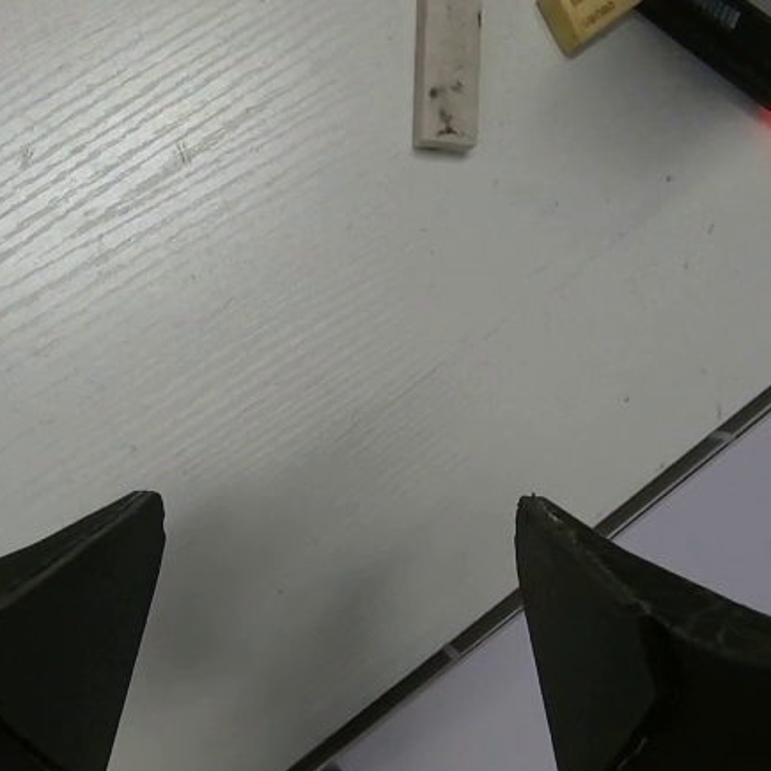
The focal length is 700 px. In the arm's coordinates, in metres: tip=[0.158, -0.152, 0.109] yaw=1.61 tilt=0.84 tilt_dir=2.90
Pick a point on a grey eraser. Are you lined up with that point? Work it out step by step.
Grey eraser: pixel (445, 73)
Where the gripper would land, going straight down: (263, 455)
Gap right in the image ≈ 0.062 m
Gap up in the image ≈ 0.133 m
Image right, in the arm's axes = (cos(yaw), sin(yaw)) = (cos(1.61), sin(1.61)) = (-0.039, 0.999)
Image up, in the arm's axes = (-sin(yaw), cos(yaw)) = (-0.999, -0.039)
Move = gap right × image right + gap up × image up = 0.062 × (-0.039, 0.999) + 0.133 × (-0.999, -0.039) = (-0.135, 0.057) m
Target = tip + move = (0.158, -0.152) + (-0.135, 0.057) = (0.023, -0.095) m
Distance to move = √((-0.135)² + 0.057²) = 0.147 m
Lined up (within 0.02 m)? 0.147 ≥ 0.02, so no
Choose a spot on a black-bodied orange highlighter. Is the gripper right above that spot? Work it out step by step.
Black-bodied orange highlighter: pixel (764, 61)
Where the gripper would land, going straight down: (263, 455)
Gap right in the image ≈ 0.191 m
Gap up in the image ≈ 0.149 m
Image right, in the arm's axes = (cos(yaw), sin(yaw)) = (cos(1.61), sin(1.61)) = (-0.039, 0.999)
Image up, in the arm's axes = (-sin(yaw), cos(yaw)) = (-0.999, -0.039)
Move = gap right × image right + gap up × image up = 0.191 × (-0.039, 0.999) + 0.149 × (-0.999, -0.039) = (-0.156, 0.185) m
Target = tip + move = (0.158, -0.152) + (-0.156, 0.185) = (0.002, 0.033) m
Distance to move = √((-0.156)² + 0.185²) = 0.242 m
Lined up (within 0.02 m)? 0.242 ≥ 0.02, so no
